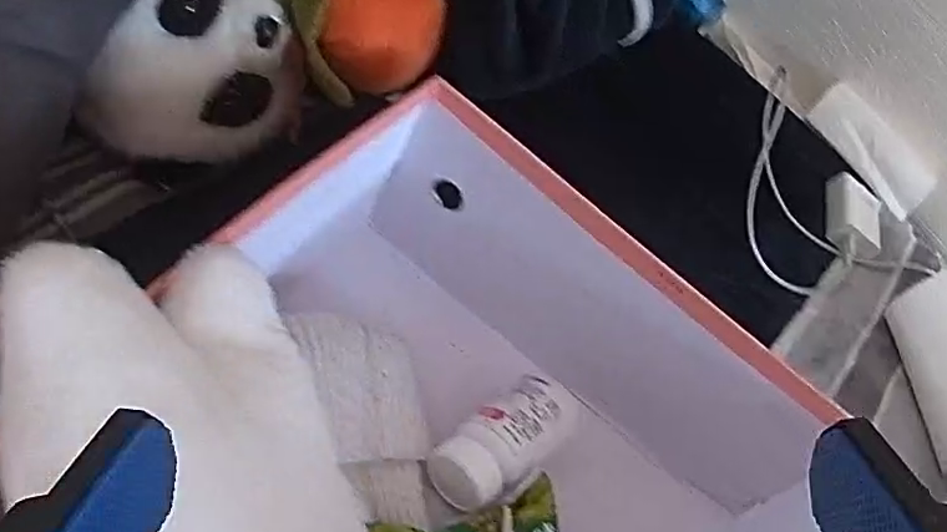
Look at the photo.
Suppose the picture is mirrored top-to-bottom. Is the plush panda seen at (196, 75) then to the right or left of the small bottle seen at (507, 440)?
Left.

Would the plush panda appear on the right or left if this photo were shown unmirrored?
Left.

